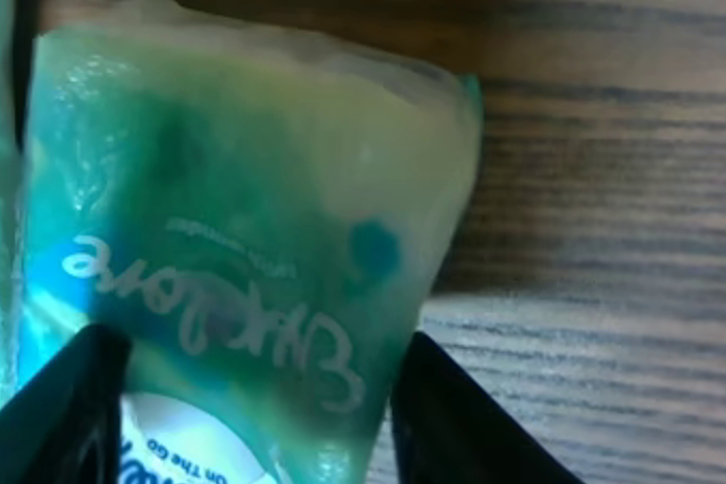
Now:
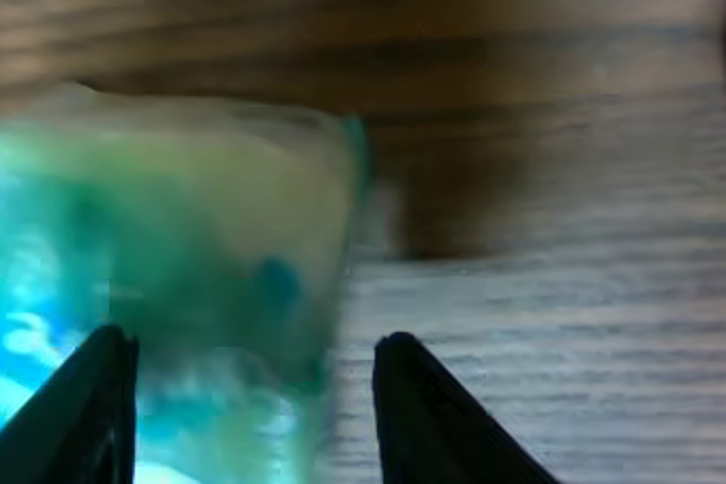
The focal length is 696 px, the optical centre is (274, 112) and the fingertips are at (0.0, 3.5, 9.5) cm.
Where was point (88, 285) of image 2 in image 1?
[162, 218]
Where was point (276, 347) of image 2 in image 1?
[360, 320]
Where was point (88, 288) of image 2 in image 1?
[161, 221]
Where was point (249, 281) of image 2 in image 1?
[343, 243]
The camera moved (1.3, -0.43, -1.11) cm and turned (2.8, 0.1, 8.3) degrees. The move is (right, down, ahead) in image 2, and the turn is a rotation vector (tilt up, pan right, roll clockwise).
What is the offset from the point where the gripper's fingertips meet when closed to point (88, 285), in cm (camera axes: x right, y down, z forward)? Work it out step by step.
Same point in image 1: (162, 218)
Lens distortion: small
With the camera's turn undone = (162, 218) rotated by (-2.8, -0.1, -8.3) degrees = (179, 268)
Parallax in x = 179 - 88 = 91 px
Pixels from centre = 179 - 274 = -95 px
Depth = (focal length · move right - pixels from centre · move ahead) / parallax = (696 · 1.3 - (-95) · (-1.11)) / 91 = (904.8 - 105.45) / 91 = 799.35 / 91 = 8.8 cm
Right of the camera = (x - centre x) · depth / focal length = (88 - 274) · 8.8 / 696 = -2.4 cm
Down from the camera = (y - centre y) · depth / focal length = (285 - 112) · 8.8 / 696 = 2.2 cm
From the fingertips = (right, down, depth) - fingertips = (-2.4, 2.2, 8.8) - (0.0, 3.5, 9.5) = (-2.4, -1.3, -0.7) cm
Between the fingers? maybe
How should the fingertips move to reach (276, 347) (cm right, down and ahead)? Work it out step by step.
Same point in image 1: (360, 320)
Lens distortion: small
With the camera's turn undone = (360, 320) rotated by (-2.8, -0.1, -8.3) degrees = (392, 343)
Parallax in x = 392 - 276 = 116 px
Pixels from centre = 392 - 274 = 118 px
Depth = (focal length · move right - pixels from centre · move ahead) / parallax = (696 · 1.3 - 118 · (-1.11)) / 116 = (904.8 - (-130.98)) / 116 = 1035.78 / 116 = 8.9 cm
Right of the camera = (x - centre x) · depth / focal length = (276 - 274) · 8.9 / 696 = 0.0 cm
Down from the camera = (y - centre y) · depth / focal length = (347 - 112) · 8.9 / 696 = 3.0 cm
From the fingertips = (right, down, depth) - fingertips = (0.0, 3.0, 8.9) - (0.0, 3.5, 9.5) = (0.0, -0.5, -0.6) cm
Between the fingers? yes
